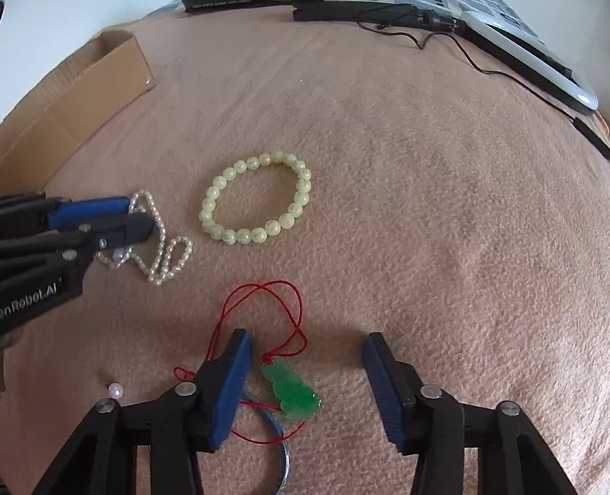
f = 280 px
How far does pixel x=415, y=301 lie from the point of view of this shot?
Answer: 4.8 inches
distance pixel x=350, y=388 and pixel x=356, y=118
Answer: 6.4 inches
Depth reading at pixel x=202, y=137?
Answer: 6.9 inches
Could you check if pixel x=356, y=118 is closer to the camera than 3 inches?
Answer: nope
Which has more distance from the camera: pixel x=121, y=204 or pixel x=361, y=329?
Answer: pixel x=121, y=204
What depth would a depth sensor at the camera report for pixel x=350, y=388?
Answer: 4.3 inches
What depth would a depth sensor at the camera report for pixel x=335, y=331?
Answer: 4.7 inches
